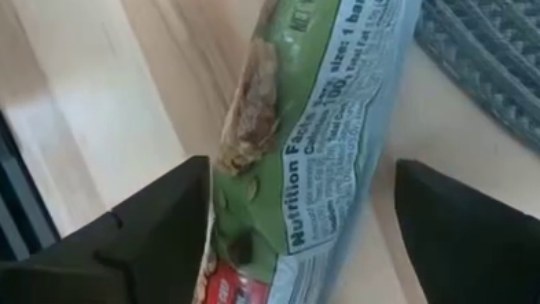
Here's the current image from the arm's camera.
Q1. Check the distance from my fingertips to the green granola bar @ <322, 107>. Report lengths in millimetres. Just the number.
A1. 28

